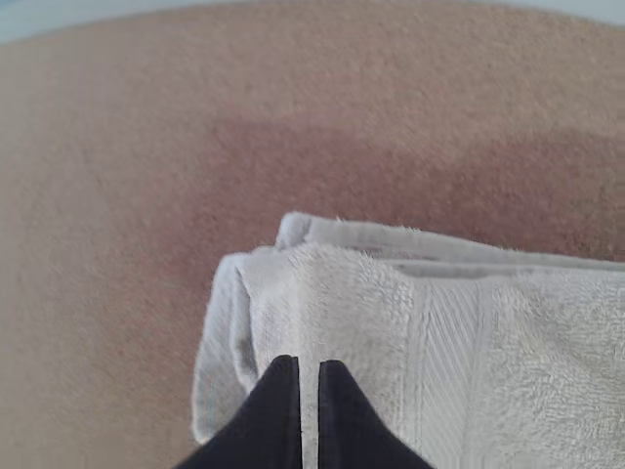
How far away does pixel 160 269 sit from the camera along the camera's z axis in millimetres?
247

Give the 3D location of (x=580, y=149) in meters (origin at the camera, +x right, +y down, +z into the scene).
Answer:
(0.109, -0.041, 0.198)

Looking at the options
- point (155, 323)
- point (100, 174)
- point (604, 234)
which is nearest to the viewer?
point (604, 234)

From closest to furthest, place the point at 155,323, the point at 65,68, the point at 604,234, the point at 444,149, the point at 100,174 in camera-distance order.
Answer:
1. the point at 604,234
2. the point at 444,149
3. the point at 155,323
4. the point at 100,174
5. the point at 65,68

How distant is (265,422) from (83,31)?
1.063ft

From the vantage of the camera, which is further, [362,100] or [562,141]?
[362,100]

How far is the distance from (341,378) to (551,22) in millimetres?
206

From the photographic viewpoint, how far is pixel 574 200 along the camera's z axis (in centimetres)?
19.6

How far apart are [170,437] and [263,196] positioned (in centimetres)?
12.3

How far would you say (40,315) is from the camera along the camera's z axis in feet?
0.887

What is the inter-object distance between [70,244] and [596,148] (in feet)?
0.878

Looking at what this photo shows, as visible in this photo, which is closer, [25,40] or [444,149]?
[444,149]

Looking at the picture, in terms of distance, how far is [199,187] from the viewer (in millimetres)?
248

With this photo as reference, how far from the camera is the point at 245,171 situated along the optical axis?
9.52 inches

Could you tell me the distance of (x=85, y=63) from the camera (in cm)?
29.1

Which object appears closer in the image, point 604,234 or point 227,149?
point 604,234

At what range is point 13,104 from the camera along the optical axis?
312 mm

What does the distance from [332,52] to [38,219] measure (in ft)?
0.638

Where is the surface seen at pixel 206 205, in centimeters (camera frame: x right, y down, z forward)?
(-5.2, -1.9, 24.5)

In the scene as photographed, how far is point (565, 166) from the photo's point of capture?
19.9cm

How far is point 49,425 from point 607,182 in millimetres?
315

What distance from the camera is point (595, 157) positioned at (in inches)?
7.69

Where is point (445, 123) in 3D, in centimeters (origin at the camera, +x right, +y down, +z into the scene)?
(5.3, -5.2, 21.7)
